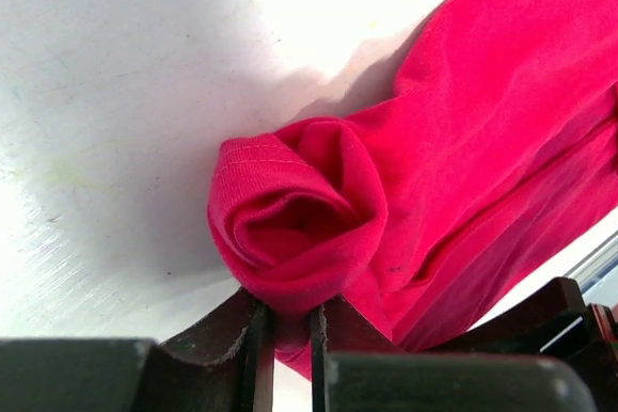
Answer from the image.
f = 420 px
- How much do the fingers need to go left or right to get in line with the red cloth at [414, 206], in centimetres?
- 4.0 cm to the right
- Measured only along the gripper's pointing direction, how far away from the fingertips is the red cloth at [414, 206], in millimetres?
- About 15 mm
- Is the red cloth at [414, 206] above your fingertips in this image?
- Yes
